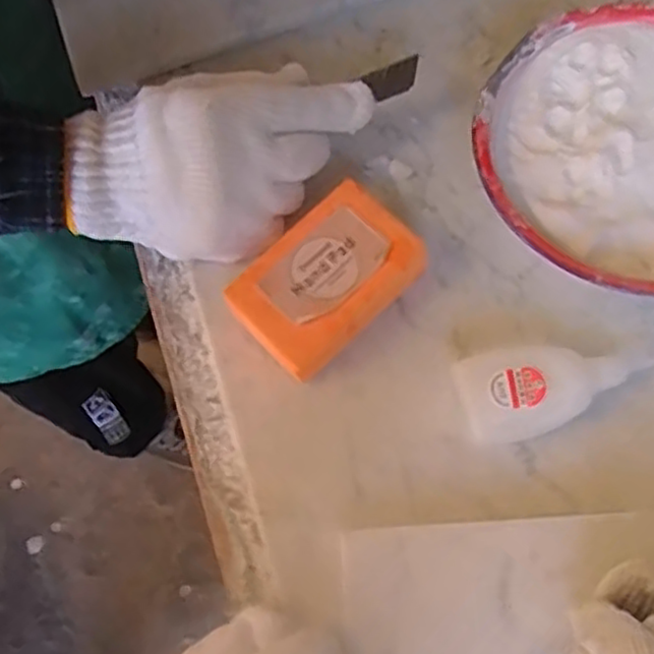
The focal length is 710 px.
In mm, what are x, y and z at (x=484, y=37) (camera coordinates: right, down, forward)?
(101, -186, 454)

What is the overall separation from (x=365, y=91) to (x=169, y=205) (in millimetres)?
125

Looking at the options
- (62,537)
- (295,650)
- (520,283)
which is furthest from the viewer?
(62,537)

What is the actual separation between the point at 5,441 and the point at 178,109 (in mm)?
1064

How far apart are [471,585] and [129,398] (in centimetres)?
74.7

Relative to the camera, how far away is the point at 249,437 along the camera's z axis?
0.363 meters

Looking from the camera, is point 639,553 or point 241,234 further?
point 241,234

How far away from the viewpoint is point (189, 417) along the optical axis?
0.382 m

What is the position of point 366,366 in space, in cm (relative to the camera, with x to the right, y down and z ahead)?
(2.1, 2.1, 37.0)

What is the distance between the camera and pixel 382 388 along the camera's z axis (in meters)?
0.365

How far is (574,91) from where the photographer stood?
387 mm

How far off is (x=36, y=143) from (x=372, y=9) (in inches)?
9.38

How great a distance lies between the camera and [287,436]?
0.359 metres

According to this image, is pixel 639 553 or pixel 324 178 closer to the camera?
pixel 639 553

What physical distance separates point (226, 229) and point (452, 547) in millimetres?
195

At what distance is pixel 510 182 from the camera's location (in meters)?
0.371

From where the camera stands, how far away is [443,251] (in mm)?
393

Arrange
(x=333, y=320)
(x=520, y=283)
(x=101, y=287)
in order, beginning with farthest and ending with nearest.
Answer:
1. (x=101, y=287)
2. (x=520, y=283)
3. (x=333, y=320)

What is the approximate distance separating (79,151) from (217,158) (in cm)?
7.3

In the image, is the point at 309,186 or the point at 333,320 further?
the point at 309,186

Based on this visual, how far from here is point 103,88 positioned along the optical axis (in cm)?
44.7

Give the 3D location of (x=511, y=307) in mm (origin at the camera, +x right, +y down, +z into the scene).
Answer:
(99, -10, 380)

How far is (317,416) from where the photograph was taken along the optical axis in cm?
36.2
